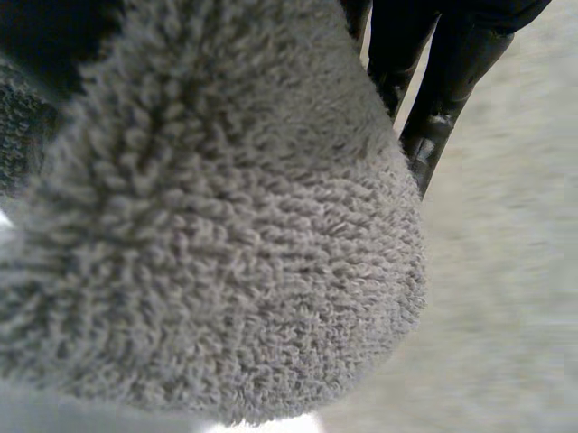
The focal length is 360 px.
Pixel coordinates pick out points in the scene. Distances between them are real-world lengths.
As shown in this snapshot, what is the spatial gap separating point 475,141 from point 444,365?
0.300m

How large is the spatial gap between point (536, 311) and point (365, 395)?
24.4 cm

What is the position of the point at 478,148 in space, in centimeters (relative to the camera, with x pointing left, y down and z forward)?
(-25.8, -8.8, 47.4)

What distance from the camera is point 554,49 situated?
1.497ft

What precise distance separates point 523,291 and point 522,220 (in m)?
0.089

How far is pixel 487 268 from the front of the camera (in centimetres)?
45.4

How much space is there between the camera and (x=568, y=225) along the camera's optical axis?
430 millimetres

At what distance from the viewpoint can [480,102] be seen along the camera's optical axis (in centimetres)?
47.9

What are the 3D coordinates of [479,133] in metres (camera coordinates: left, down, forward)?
(-0.260, -0.109, 0.476)

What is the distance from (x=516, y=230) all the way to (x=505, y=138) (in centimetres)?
12.2

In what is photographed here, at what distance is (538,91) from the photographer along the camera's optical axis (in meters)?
0.457

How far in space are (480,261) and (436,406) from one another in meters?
0.197

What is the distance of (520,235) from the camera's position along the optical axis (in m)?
0.446

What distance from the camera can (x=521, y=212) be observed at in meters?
0.448

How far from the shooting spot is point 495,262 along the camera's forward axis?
17.80 inches

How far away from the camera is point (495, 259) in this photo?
45.2cm

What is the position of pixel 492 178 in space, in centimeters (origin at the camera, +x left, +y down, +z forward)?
(-27.1, -4.7, 46.4)

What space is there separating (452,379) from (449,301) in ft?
0.322
